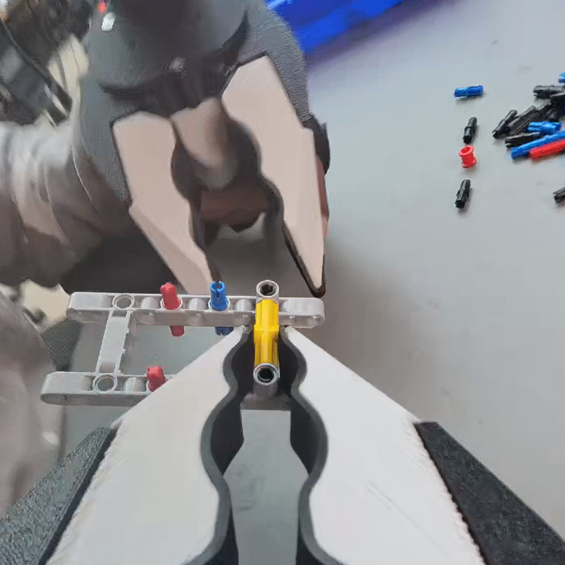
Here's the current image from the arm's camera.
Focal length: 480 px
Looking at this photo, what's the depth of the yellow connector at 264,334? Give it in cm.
14.4 cm

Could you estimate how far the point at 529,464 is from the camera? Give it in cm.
15.2 cm

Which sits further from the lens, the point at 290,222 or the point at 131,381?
the point at 290,222

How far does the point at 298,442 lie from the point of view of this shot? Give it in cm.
10.7 cm

